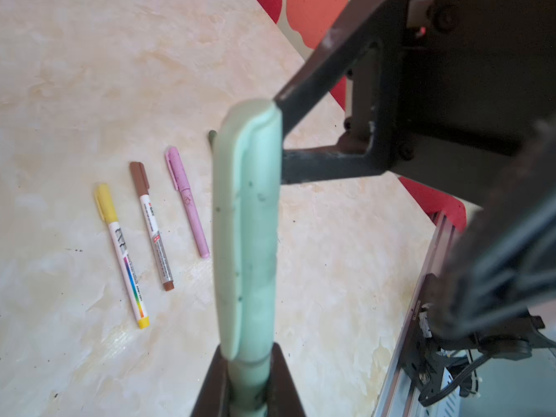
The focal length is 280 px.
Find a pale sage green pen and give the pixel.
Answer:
(248, 234)

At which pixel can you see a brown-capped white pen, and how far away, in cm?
(154, 230), 28.3 cm

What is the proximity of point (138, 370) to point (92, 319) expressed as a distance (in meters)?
0.06

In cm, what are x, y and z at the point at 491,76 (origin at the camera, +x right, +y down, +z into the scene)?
(6.6, -3.9, 9.3)

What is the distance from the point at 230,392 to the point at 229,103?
0.43 meters

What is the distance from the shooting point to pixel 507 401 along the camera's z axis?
534 millimetres

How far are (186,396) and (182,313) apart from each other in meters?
0.07

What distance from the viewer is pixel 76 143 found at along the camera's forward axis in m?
0.28

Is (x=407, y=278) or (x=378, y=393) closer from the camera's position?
(x=378, y=393)

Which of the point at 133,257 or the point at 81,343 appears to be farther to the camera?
the point at 133,257

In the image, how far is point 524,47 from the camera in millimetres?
84

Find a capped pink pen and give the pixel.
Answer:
[189,204]

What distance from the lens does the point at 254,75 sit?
1.685ft

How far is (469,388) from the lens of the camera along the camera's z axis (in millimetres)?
481

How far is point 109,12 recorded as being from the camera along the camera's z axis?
0.38 m

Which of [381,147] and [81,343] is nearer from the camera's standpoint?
[381,147]

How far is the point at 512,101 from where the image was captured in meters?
0.09

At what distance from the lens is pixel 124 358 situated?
9.19 inches

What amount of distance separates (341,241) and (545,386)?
1.736ft

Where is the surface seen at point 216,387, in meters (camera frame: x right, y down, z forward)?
(-0.016, 0.043, 0.072)

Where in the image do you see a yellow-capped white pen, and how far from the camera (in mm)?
(122, 255), 256 mm
